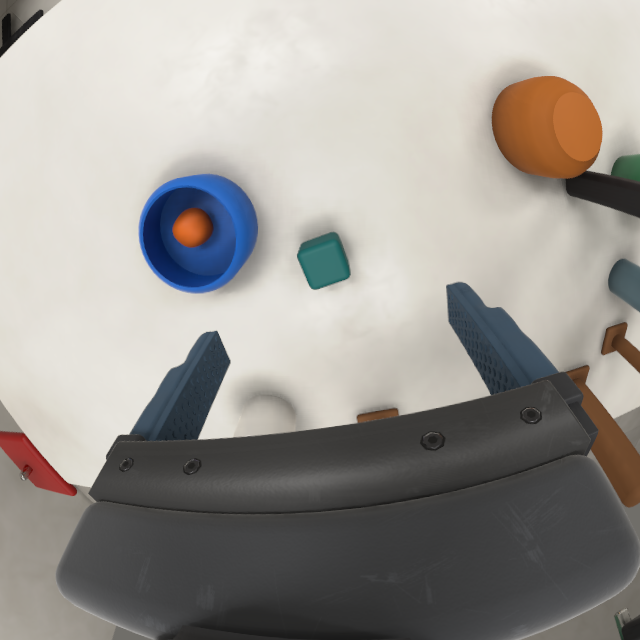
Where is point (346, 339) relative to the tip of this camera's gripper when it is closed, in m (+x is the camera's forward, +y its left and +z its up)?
(0.209, -0.024, -0.019)

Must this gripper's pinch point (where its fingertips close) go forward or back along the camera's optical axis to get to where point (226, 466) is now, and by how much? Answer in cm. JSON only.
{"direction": "back", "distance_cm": 9.1}

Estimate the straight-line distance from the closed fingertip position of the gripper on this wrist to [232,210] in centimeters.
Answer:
15.7

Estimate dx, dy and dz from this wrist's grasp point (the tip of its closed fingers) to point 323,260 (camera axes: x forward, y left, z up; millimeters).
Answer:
(125, 2, 54)

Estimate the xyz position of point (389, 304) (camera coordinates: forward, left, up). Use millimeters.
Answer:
(339, -74, 16)

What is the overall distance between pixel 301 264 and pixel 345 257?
1.55 inches

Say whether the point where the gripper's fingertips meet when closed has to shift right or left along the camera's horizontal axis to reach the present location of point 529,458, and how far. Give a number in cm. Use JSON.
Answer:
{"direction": "right", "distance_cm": 3.1}

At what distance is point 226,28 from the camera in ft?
0.686

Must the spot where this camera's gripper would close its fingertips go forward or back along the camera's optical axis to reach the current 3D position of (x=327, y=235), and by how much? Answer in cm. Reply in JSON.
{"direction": "forward", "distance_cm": 13.9}

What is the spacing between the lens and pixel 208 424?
1.435ft

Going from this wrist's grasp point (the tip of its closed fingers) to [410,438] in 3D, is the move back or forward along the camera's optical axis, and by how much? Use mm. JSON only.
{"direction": "back", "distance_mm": 95}

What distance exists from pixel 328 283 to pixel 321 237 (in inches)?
1.75

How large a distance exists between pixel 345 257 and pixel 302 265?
39 millimetres

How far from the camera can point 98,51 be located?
0.675 ft

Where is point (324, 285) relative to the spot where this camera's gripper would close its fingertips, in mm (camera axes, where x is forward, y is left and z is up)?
(137, 1, 34)

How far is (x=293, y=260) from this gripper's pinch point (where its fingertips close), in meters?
0.182

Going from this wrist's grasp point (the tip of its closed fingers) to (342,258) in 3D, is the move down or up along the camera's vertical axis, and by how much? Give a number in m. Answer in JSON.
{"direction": "up", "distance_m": 0.056}

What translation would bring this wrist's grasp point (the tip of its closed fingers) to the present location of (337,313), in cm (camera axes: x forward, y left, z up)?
(19.4, -1.3, 1.0)

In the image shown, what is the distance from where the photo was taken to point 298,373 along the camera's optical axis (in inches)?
15.19

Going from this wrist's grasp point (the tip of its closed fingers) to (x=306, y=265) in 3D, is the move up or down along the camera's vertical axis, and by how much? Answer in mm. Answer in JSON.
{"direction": "up", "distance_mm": 50}
